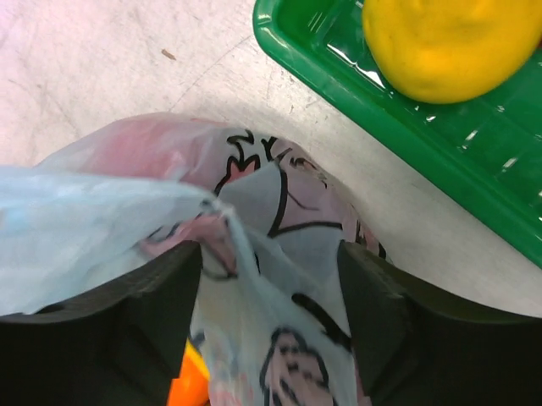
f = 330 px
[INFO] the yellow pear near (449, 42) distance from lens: 5.0 inches.
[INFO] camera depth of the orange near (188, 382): 8.6 inches.
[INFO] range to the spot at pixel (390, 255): 8.6 inches.
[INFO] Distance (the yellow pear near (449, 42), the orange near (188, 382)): 9.4 inches.
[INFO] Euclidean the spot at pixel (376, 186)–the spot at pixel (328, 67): 3.6 inches.
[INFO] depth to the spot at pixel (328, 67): 5.8 inches.
